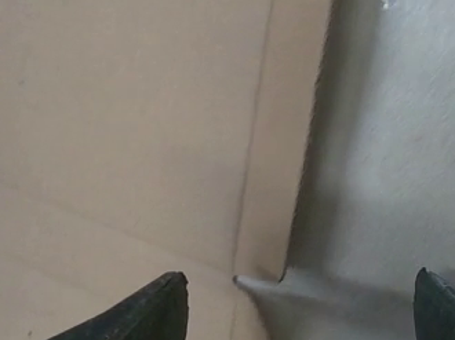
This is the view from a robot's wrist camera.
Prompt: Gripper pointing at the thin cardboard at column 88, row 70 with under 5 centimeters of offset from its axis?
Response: No.

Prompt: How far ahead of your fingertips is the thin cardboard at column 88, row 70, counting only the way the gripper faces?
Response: 0.074 meters.

